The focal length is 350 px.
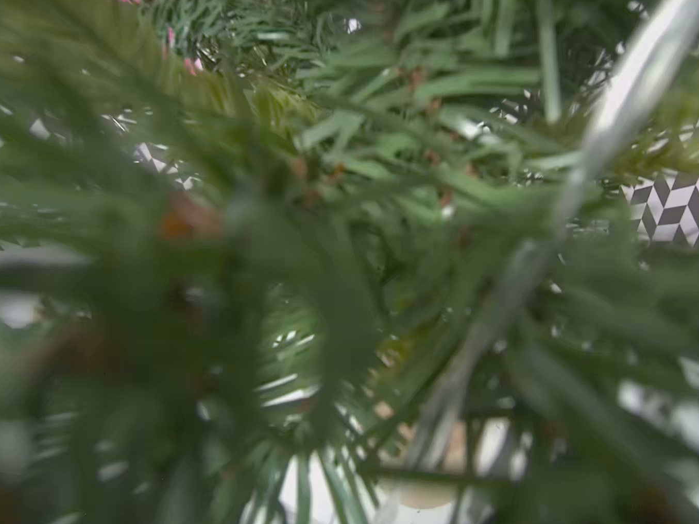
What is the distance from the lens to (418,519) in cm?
10.3

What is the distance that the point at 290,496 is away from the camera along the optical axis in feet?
0.239

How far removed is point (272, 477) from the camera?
0.258 feet

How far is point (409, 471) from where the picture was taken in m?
0.077

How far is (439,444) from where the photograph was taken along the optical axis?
0.075 meters

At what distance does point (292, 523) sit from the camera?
0.068 metres

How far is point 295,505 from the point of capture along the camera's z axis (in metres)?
0.071
